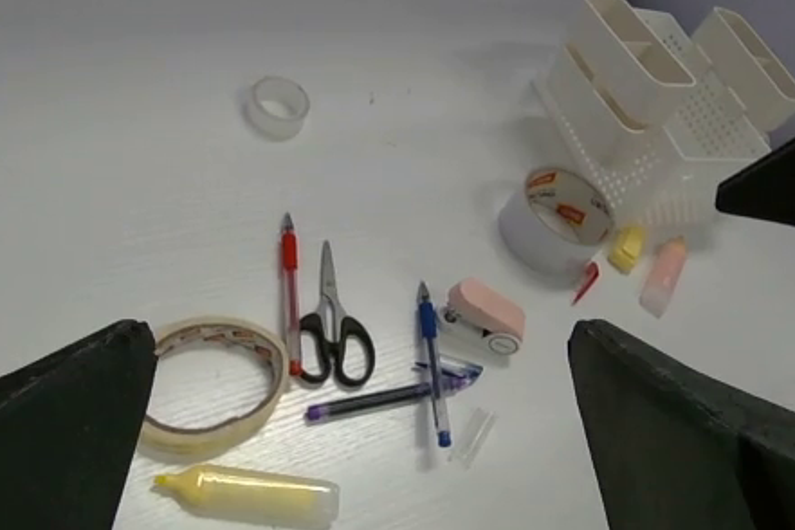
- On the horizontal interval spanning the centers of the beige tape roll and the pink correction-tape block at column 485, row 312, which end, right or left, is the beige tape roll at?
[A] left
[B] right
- A
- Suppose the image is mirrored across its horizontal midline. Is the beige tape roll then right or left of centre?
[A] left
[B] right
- A
